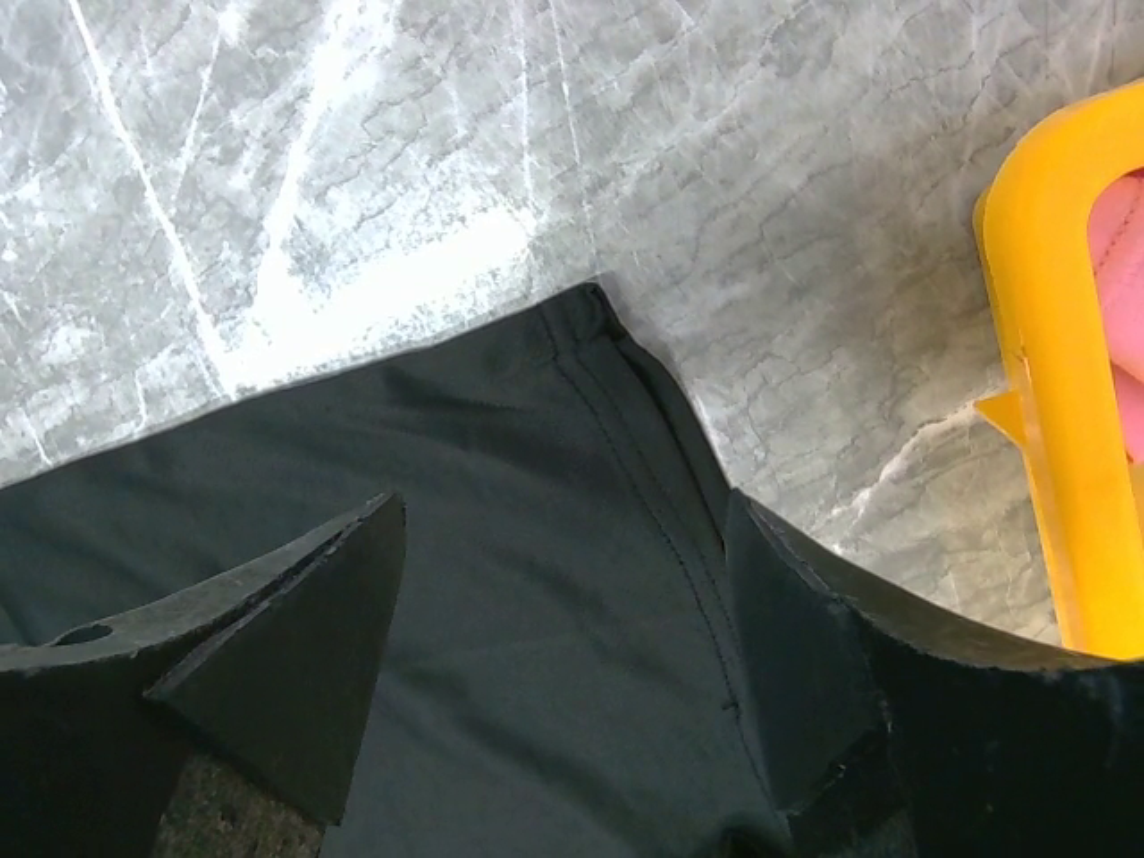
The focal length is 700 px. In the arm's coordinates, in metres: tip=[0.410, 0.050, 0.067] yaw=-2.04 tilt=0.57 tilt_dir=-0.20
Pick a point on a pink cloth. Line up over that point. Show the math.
Pink cloth: pixel (1118, 213)
Spot straight below the gripper: (601, 431)
Offset right in the image: about 0.106 m
Offset up in the image: about 0.061 m
Image right, in the arm's axes = (cos(yaw), sin(yaw)) = (cos(-2.04), sin(-2.04)) = (-0.452, -0.892)
Image up, in the arm's axes = (-sin(yaw), cos(yaw)) = (0.892, -0.452)
Move = offset right * image right + offset up * image up = 0.106 * (-0.452, -0.892) + 0.061 * (0.892, -0.452) = (0.006, -0.122) m
Target = tip + move = (0.410, 0.050) + (0.006, -0.122) = (0.416, -0.072) m
Distance to move = sqrt(0.006^2 + (-0.122)^2) = 0.122 m
Lined up to begin with (within 0.02 m)? 0.122 >= 0.02, so no
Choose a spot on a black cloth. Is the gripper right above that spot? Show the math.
Black cloth: pixel (555, 719)
Spot straight below the gripper: (601, 431)
Offset right in the image: about -0.016 m
Offset up in the image: about -0.106 m
Image right, in the arm's axes = (cos(yaw), sin(yaw)) = (cos(-2.04), sin(-2.04)) = (-0.452, -0.892)
Image up, in the arm's axes = (-sin(yaw), cos(yaw)) = (0.892, -0.452)
Move = offset right * image right + offset up * image up = -0.016 * (-0.452, -0.892) + (-0.106) * (0.892, -0.452) = (-0.087, 0.062) m
Target = tip + move = (0.410, 0.050) + (-0.087, 0.062) = (0.323, 0.112) m
Distance to move = sqrt((-0.087)^2 + 0.062^2) = 0.107 m
Lined up (within 0.02 m)? 0.107 >= 0.02, so no
